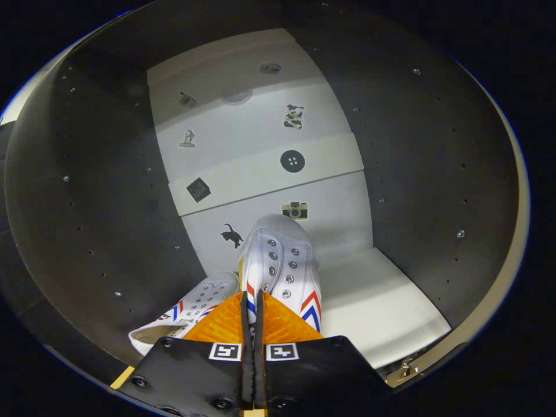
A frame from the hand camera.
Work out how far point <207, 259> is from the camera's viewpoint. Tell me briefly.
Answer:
About 32 cm from the camera.
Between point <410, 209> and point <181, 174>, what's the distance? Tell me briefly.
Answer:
Estimated: 34 cm.
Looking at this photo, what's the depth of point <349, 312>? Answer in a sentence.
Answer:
I'd estimate 17 cm.
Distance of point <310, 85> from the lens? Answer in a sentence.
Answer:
I'd say 24 cm.
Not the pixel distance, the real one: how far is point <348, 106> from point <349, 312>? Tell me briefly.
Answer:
Around 31 cm.
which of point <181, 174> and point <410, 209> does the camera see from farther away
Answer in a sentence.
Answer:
Point <181, 174> lies farther out.
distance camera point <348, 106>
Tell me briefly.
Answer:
Roughly 23 cm from the viewpoint.
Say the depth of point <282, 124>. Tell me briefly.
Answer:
Looks like 26 cm.
